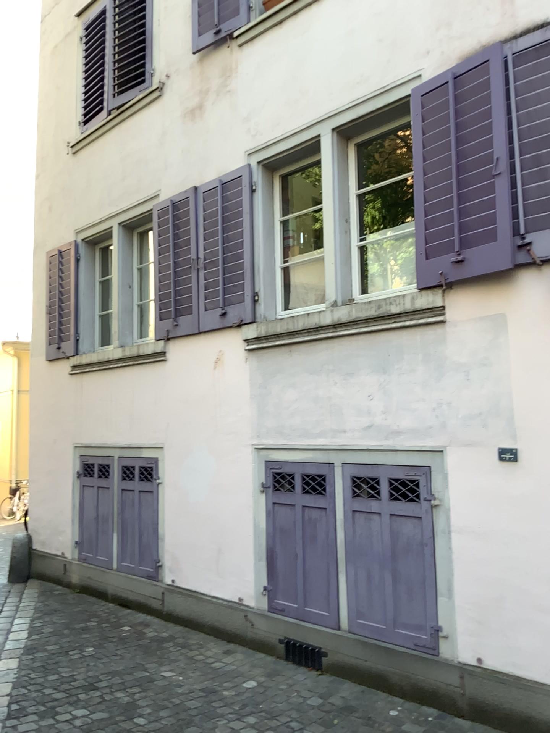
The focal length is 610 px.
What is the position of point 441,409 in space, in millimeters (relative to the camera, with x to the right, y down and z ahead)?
(1036, 283, 3824)

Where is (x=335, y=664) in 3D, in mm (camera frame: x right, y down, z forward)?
(410, 2085, 4230)

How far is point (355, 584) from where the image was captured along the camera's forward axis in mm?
4207

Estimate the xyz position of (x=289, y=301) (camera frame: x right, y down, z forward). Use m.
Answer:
(0.10, -0.50, 4.80)

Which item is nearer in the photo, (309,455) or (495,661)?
(495,661)

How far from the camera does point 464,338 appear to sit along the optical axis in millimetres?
3746

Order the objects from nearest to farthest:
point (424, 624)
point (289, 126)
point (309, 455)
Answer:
point (424, 624), point (309, 455), point (289, 126)

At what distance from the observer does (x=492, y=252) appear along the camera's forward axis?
11.6 ft

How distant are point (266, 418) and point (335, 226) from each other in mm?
1574

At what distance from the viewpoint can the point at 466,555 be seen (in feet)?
12.0

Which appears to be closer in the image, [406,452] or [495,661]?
[495,661]

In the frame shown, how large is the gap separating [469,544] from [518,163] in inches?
88.5

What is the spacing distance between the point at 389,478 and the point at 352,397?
0.61 meters

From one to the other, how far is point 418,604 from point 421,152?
9.53 ft

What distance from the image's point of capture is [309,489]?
179 inches

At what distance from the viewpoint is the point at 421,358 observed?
3.95 metres

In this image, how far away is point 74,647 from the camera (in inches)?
185

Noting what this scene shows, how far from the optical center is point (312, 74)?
472cm

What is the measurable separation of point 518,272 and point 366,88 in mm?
1785

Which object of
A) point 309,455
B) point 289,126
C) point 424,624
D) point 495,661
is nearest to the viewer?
point 495,661

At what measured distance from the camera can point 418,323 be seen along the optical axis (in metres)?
3.98

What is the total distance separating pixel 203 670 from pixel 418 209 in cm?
349
